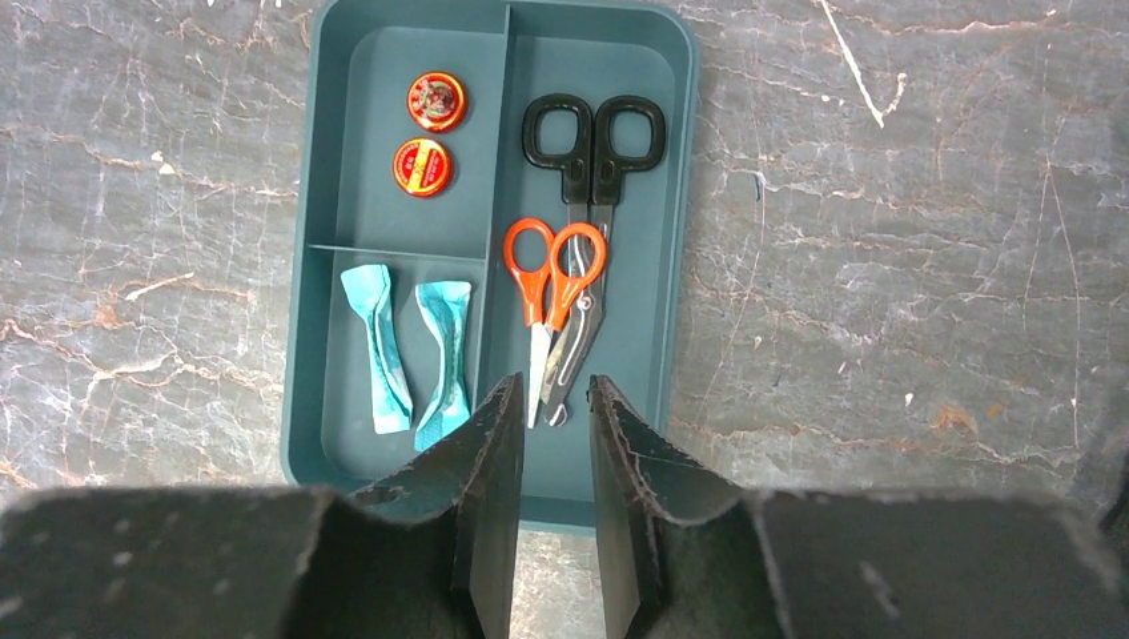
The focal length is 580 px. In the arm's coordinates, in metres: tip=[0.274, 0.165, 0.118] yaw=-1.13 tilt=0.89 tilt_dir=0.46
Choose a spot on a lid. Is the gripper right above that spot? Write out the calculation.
Lid: pixel (437, 93)
Where the gripper would land: (562, 360)
Error right in the picture ≈ -0.054 m
Error up in the picture ≈ 0.115 m
Picture right, in the arm's axes = (cos(yaw), sin(yaw)) = (cos(-1.13), sin(-1.13)) = (0.427, -0.904)
Picture up, in the arm's axes = (-sin(yaw), cos(yaw)) = (0.904, 0.427)
Move = error right * picture right + error up * picture up = -0.054 * (0.427, -0.904) + 0.115 * (0.904, 0.427) = (0.081, 0.098) m
Goal = tip + move = (0.274, 0.165) + (0.081, 0.098) = (0.355, 0.263) m
Distance to move = sqrt(0.081^2 + 0.098^2) = 0.127 m
Lined up (within 0.02 m)? 0.127 >= 0.02, so no
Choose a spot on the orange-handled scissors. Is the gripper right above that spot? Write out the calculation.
Orange-handled scissors: pixel (530, 280)
Where the gripper would land: (562, 360)
Error right in the picture ≈ -0.014 m
Error up in the picture ≈ 0.035 m
Picture right, in the arm's axes = (cos(yaw), sin(yaw)) = (cos(-1.13), sin(-1.13)) = (0.427, -0.904)
Picture up, in the arm's axes = (-sin(yaw), cos(yaw)) = (0.904, 0.427)
Move = error right * picture right + error up * picture up = -0.014 * (0.427, -0.904) + 0.035 * (0.904, 0.427) = (0.026, 0.028) m
Goal = tip + move = (0.274, 0.165) + (0.026, 0.028) = (0.300, 0.193) m
Distance to move = sqrt(0.026^2 + 0.028^2) = 0.038 m
Lined up (within 0.02 m)? 0.038 >= 0.02, so no
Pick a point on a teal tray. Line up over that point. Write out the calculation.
Teal tray: pixel (523, 49)
Where the gripper would land: (562, 360)
Error right in the picture ≈ -0.017 m
Error up in the picture ≈ 0.137 m
Picture right, in the arm's axes = (cos(yaw), sin(yaw)) = (cos(-1.13), sin(-1.13)) = (0.427, -0.904)
Picture up, in the arm's axes = (-sin(yaw), cos(yaw)) = (0.904, 0.427)
Move = error right * picture right + error up * picture up = -0.017 * (0.427, -0.904) + 0.137 * (0.904, 0.427) = (0.117, 0.074) m
Goal = tip + move = (0.274, 0.165) + (0.117, 0.074) = (0.391, 0.239) m
Distance to move = sqrt(0.117^2 + 0.074^2) = 0.138 m
Lined up before moving (within 0.02 m)? 0.138 >= 0.02, so no
